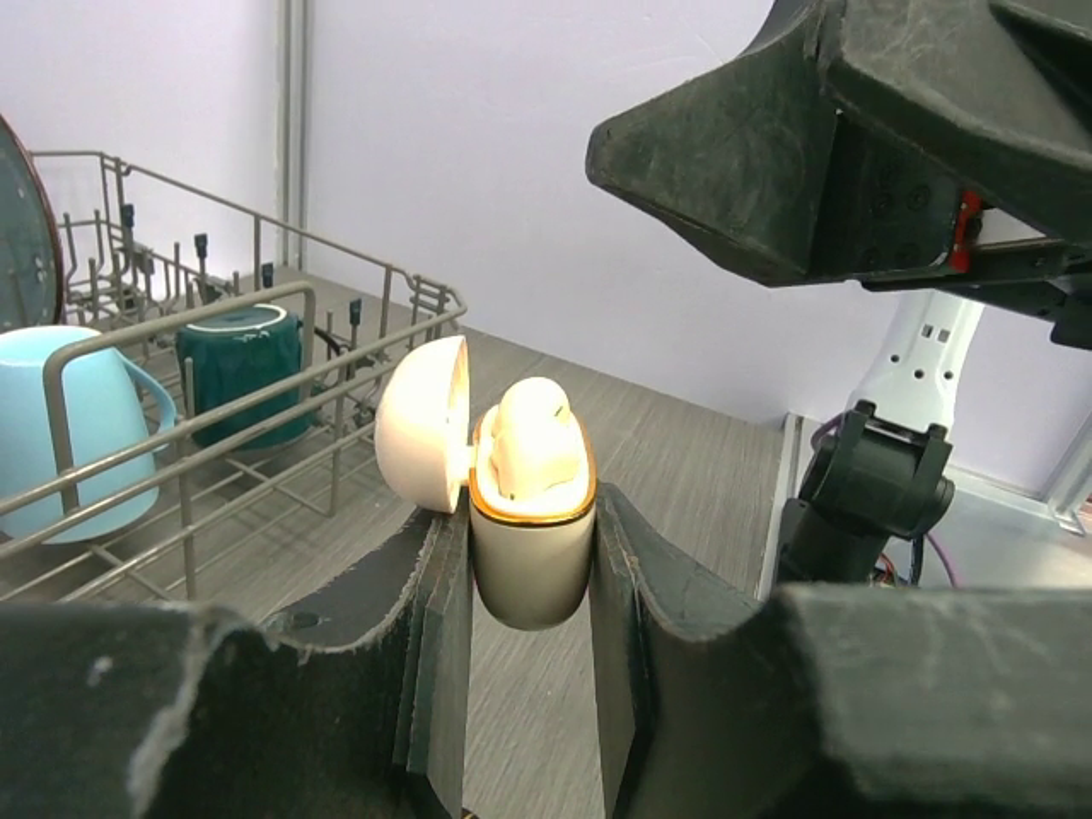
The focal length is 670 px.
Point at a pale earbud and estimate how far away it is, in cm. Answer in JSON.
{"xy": [536, 447], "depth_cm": 11.2}
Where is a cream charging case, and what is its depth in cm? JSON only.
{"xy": [533, 541], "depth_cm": 11.1}
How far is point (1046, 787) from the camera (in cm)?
2.9
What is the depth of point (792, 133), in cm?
17.6
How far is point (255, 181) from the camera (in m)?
0.875
